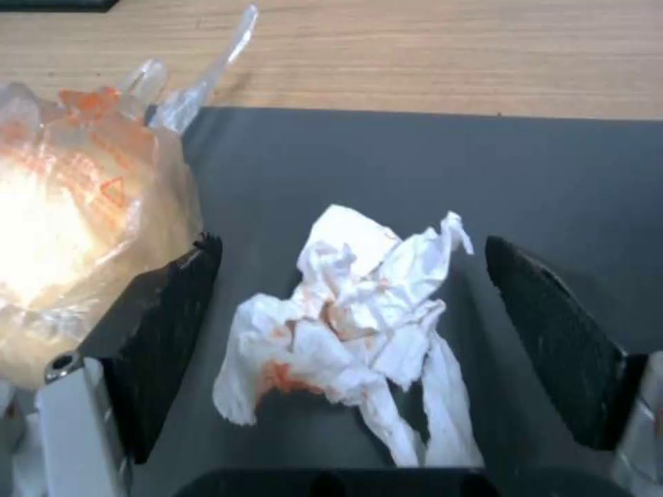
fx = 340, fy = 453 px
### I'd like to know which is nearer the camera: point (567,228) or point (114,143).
Point (114,143).

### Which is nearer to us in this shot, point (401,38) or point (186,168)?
Point (186,168).

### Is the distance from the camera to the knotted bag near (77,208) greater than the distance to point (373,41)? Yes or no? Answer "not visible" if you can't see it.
No.

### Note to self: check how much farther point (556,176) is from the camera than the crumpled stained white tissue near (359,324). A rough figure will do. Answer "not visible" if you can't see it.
3 inches.

